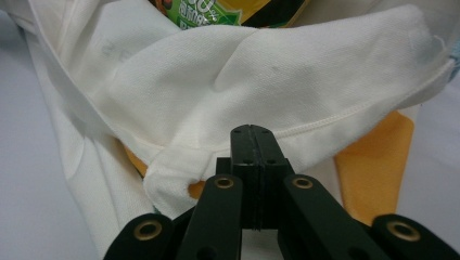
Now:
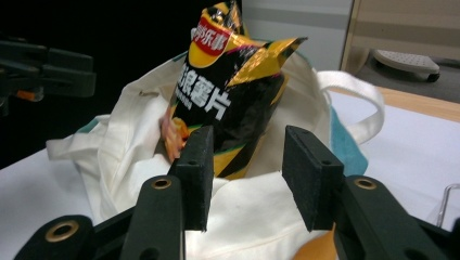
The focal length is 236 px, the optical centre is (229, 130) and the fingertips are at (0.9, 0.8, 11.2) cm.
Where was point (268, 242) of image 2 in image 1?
[316, 128]
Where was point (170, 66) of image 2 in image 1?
out of view
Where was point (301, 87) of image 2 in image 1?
out of view
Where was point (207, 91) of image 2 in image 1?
out of view
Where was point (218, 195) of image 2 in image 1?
[240, 51]
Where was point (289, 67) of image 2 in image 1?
out of view
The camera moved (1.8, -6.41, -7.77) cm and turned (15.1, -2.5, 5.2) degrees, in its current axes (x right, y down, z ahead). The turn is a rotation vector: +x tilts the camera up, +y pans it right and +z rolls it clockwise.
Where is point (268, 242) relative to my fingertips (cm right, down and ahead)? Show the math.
In image 1: (316, 128)
Lens distortion: small
With the camera's turn undone = (316, 128) rotated by (-15.1, 2.5, -5.2) degrees = (333, 183)
Shift in x = 333 - 268 = 65 px
Pixels from centre = 333 - 229 = 104 px
Depth = (focal length × move right - pixels from centre × move ahead) / shift = (236 × 1.8 - 104 × (-7.77)) / 65 = (424.8 - (-808.08)) / 65 = 1232.88 / 65 = 19.0 cm
Right of the camera = (x - centre x) × depth / focal length = (268 - 229) × 19.0 / 236 = 3.1 cm
Down from the camera = (y - centre y) × depth / focal length = (242 - 130) × 19.0 / 236 = 9.0 cm
Offset = (right, down, depth) - fingertips = (3.1, 9.0, 19.0) - (0.9, 0.8, 11.2) = (2.2, 8.2, 7.8) cm
If I closed now, would that point be between the fingertips? no
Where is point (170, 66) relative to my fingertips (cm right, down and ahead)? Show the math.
In image 1: out of view, so can't triangulate
Depth by eye ≈ 30.9 cm
Right of the camera = (x - centre x) × depth / focal length = (170 - 229) × 30.9 / 236 = -7.7 cm
Down from the camera = (y - centre y) × depth / focal length = (66 - 130) × 30.9 / 236 = -8.4 cm
Offset = (right, down, depth) - fingertips = (-7.7, -8.4, 30.9) - (0.9, 0.8, 11.2) = (-8.6, -9.2, 19.7) cm
If I closed now, would that point be between the fingertips? no
